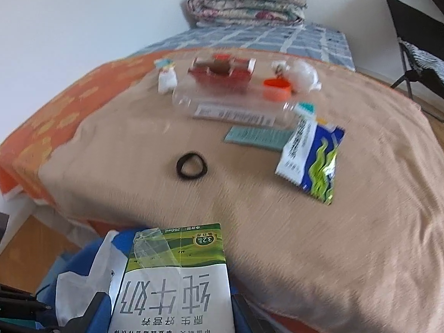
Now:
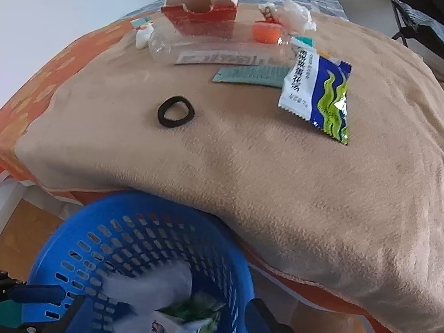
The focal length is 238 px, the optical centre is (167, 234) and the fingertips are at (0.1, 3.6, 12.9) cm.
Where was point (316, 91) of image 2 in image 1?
[309, 157]
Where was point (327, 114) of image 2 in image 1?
[315, 179]
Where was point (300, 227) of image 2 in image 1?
[281, 272]
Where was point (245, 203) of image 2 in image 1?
[241, 251]
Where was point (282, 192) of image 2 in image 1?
[271, 243]
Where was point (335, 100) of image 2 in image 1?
[325, 165]
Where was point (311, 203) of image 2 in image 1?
[293, 253]
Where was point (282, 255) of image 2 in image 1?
[267, 292]
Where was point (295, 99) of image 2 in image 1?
[290, 166]
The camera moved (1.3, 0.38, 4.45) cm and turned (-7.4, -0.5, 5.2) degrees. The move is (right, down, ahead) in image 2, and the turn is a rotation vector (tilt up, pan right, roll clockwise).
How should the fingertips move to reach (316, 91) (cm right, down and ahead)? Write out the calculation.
Same point in image 1: (309, 157)
Lens distortion: too large to triangulate
Estimated depth ~ 13.7 cm
Right of the camera ~ 12.1 cm
Down from the camera ~ -11.6 cm
From the fingertips = (right, down, depth) - fingertips = (12.1, -11.6, 13.7) - (0.1, 3.6, 12.9) = (12.0, -15.2, 0.8) cm
Between the fingers? no
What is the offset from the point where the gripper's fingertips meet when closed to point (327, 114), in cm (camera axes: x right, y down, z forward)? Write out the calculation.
Same point in image 1: (315, 179)
Lens distortion: too large to triangulate
Estimated depth ~ 13.8 cm
Right of the camera ~ 12.7 cm
Down from the camera ~ -9.5 cm
From the fingertips = (right, down, depth) - fingertips = (12.7, -9.5, 13.8) - (0.1, 3.6, 12.9) = (12.6, -13.1, 0.9) cm
Between the fingers? no
